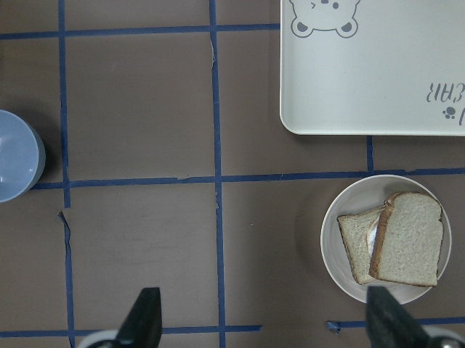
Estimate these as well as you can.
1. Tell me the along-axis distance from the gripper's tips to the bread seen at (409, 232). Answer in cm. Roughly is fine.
The axial distance from the jaws to the bread seen at (409, 232) is 32 cm.
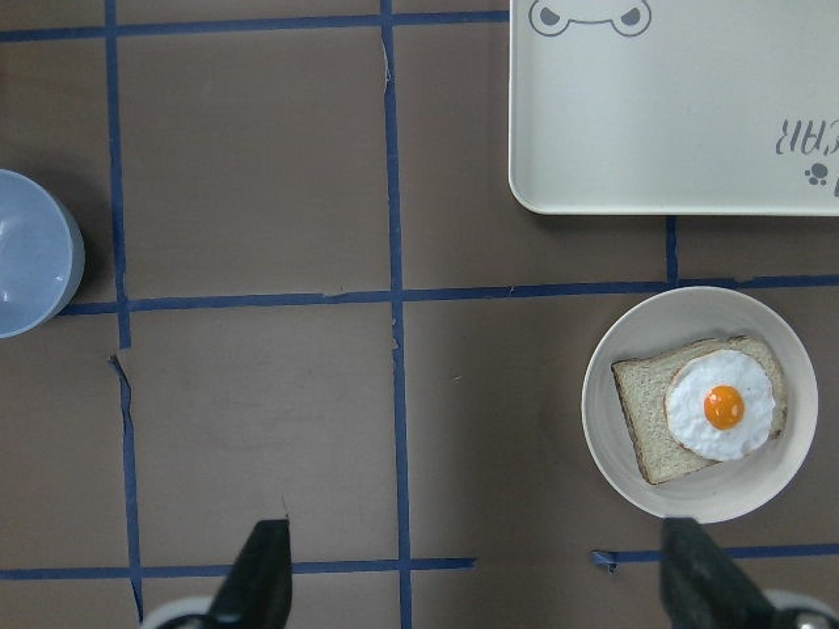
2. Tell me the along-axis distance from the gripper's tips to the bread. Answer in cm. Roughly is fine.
The axial distance from the jaws to the bread is 35 cm.
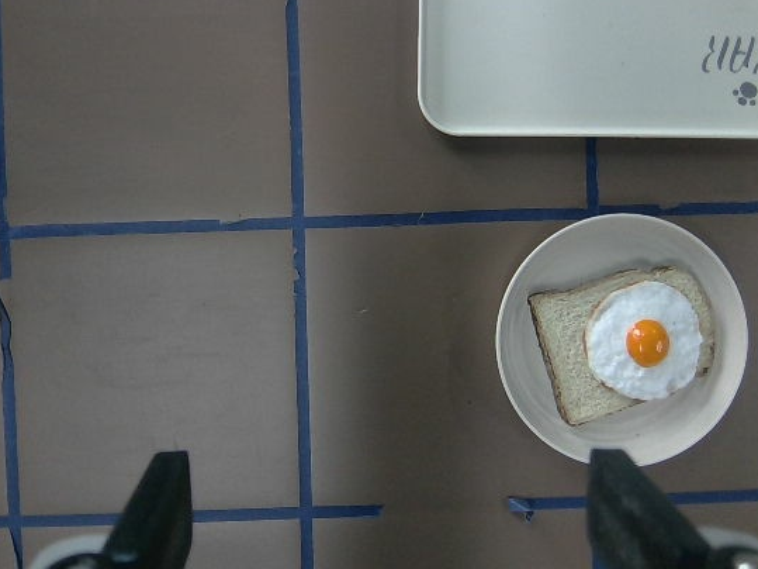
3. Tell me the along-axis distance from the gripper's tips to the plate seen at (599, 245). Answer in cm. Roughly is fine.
The axial distance from the jaws to the plate seen at (599, 245) is 37 cm.
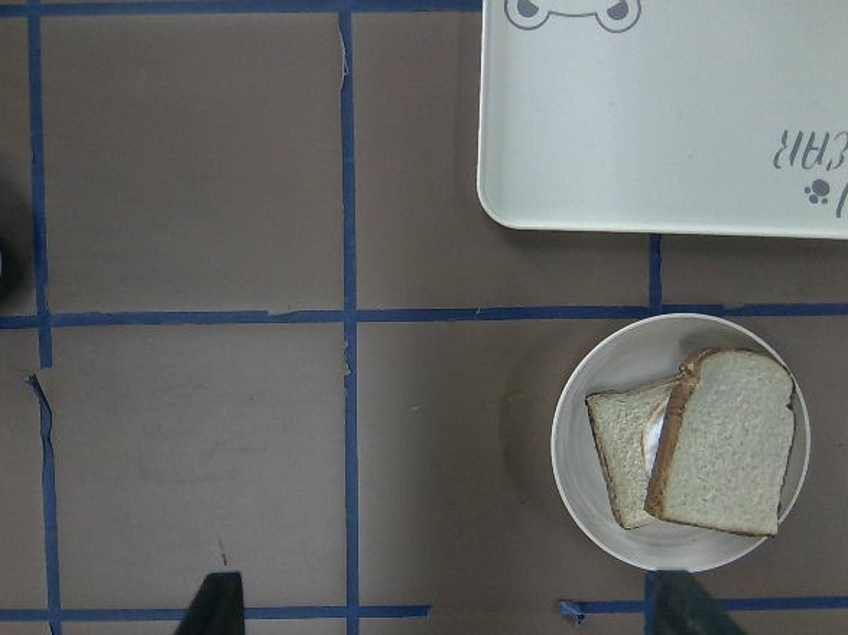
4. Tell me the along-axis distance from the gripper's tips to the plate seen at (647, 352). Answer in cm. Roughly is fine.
The axial distance from the jaws to the plate seen at (647, 352) is 37 cm.
